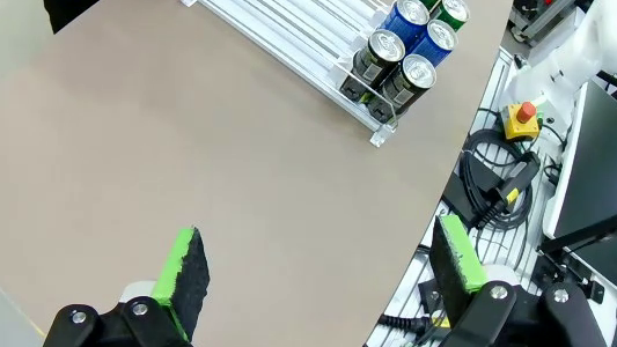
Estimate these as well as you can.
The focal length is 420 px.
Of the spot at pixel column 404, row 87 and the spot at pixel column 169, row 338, the spot at pixel column 169, row 338 is higher.
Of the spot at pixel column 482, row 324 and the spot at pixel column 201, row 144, the spot at pixel column 482, row 324 is higher.
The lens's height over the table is 503 mm.
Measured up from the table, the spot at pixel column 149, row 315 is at 393 mm.
